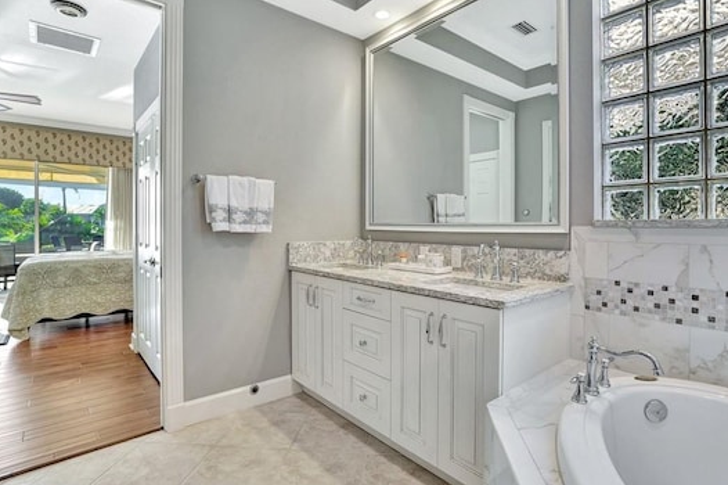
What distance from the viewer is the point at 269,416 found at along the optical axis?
254 cm

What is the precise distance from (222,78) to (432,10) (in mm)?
1401

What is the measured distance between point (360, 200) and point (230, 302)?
1.23 m

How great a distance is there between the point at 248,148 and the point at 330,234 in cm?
84

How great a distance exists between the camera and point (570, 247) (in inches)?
74.9

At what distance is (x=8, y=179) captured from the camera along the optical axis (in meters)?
6.71

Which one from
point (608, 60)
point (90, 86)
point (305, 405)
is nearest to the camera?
point (608, 60)

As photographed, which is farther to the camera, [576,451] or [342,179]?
[342,179]

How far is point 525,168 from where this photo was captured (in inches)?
82.0

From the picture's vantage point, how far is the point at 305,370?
2.72 meters

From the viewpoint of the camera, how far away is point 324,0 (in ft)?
8.49

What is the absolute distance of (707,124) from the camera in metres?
1.50

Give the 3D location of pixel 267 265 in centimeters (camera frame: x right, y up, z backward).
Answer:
(-63, -15, -273)

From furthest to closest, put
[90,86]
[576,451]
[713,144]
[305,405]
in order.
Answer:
[90,86]
[305,405]
[713,144]
[576,451]

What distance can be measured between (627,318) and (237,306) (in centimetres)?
213

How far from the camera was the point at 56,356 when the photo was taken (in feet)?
12.3

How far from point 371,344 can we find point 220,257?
109 centimetres

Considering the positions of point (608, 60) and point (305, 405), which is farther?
point (305, 405)

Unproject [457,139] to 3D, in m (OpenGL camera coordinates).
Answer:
(0.58, 0.64, -2.47)

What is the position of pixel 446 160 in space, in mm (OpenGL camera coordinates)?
(532, 529, -2556)

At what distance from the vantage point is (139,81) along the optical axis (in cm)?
385

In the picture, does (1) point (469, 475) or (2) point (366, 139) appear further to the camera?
(2) point (366, 139)

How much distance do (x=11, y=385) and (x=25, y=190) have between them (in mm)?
5097
